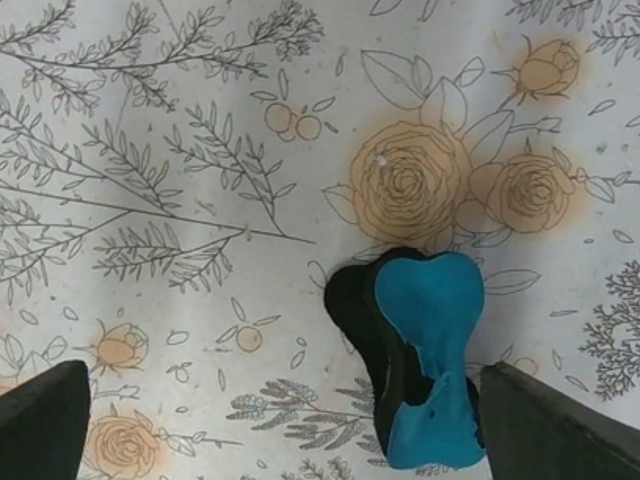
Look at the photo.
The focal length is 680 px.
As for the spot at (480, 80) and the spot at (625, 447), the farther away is the spot at (480, 80).
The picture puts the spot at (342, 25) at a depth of twenty-two centimetres.
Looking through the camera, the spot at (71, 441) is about thirteen centimetres away.
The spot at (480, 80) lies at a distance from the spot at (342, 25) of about five centimetres.
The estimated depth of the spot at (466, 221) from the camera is twenty-three centimetres.
